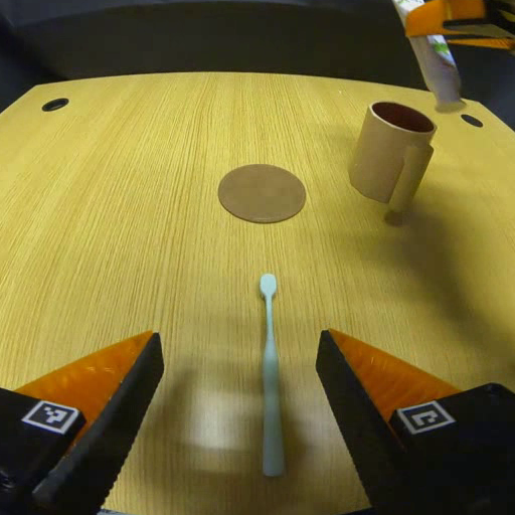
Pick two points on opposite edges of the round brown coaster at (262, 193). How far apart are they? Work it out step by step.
True span ≈ 9.1 cm
Edges: (217, 194), (306, 194)
Span in the image = 306 - 217 = 89 px
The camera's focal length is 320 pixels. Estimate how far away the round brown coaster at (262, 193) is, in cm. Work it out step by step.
Depth = focal length · true span / span in the image = 320 · 9.1 / 89 = 32.7 cm
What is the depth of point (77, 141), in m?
0.397
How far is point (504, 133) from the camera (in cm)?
50.3
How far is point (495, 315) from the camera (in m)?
0.223
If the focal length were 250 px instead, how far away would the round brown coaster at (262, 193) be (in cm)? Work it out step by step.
Depth = focal length · true span / span in the image = 250 · 9.1 / 89 = 25.6 cm
